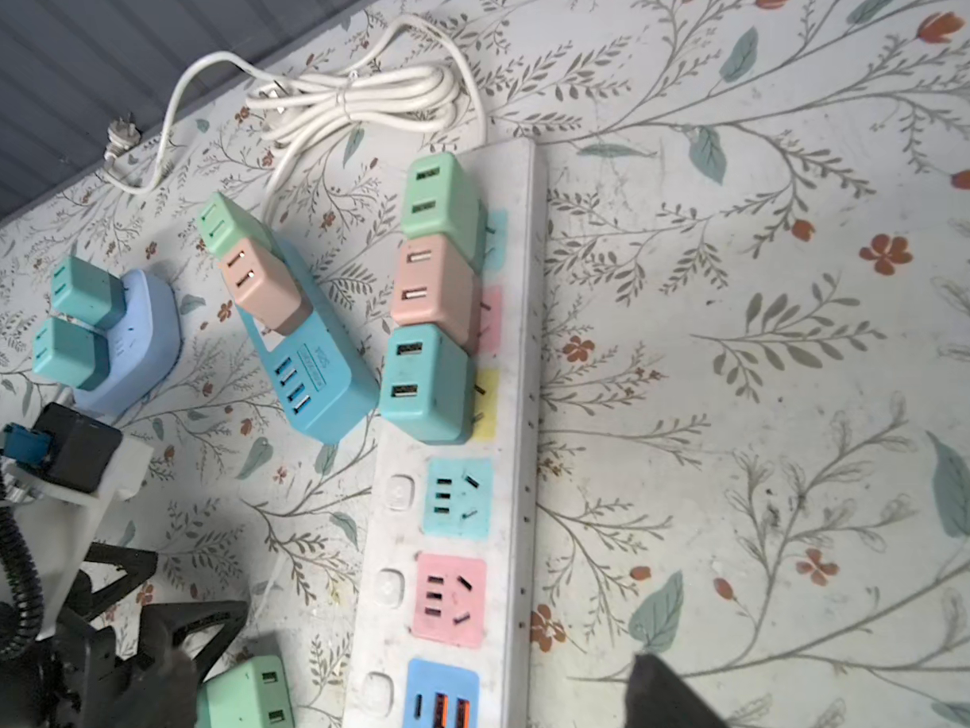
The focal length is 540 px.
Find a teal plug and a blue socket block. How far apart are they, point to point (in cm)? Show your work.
Teal plug: pixel (86, 292), depth ≈ 40.8 cm
Blue socket block: pixel (441, 689), depth ≈ 22.6 cm
Gap across the image ≈ 31.9 cm
Depth gap = 40.8 − 22.6 = 18.2 cm
Distance = √(gap across the image² + depth gap²) = √(31.9² + 18.2²) = 36.7 cm
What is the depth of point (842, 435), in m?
0.21
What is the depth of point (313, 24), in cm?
51.7
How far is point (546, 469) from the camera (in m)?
0.26
